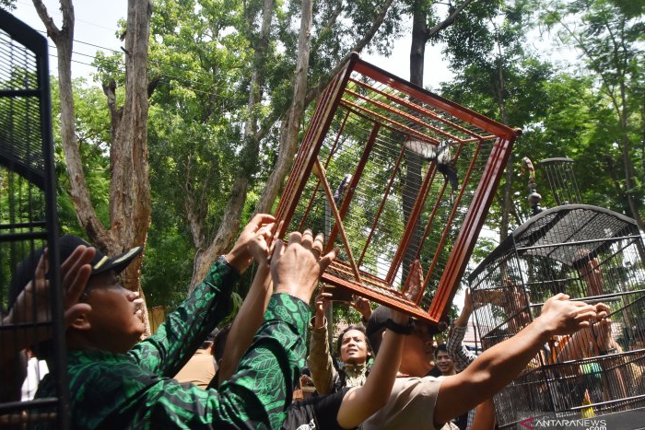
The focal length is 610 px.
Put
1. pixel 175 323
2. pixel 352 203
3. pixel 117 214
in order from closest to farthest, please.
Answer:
pixel 175 323 < pixel 352 203 < pixel 117 214

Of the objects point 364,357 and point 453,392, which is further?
point 364,357

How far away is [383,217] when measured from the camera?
261 cm

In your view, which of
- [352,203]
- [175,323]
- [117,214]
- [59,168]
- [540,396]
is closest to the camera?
[175,323]

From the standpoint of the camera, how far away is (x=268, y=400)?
1.37 metres

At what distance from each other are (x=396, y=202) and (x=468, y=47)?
1188 centimetres

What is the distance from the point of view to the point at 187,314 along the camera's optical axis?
7.07ft

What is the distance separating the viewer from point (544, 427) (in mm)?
3363

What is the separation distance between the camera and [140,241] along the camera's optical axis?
8.69 m

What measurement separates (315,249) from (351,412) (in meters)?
0.85

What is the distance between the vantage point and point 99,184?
60.2 feet

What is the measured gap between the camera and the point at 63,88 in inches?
341

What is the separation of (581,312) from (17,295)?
5.65 feet

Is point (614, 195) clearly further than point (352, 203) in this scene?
Yes

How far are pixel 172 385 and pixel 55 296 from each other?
351 millimetres

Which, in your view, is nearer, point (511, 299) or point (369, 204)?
point (369, 204)

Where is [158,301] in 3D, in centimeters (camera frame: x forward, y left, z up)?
(1916, 518, -274)

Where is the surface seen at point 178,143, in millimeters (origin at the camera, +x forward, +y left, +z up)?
(15628, 3731, 1860)

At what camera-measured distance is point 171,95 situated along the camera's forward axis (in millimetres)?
20054

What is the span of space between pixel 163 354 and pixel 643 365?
318 cm

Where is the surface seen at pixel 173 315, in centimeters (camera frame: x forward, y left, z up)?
(217, 53, -36)

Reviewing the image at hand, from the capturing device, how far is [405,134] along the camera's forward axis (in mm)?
2495

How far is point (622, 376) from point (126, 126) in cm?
729
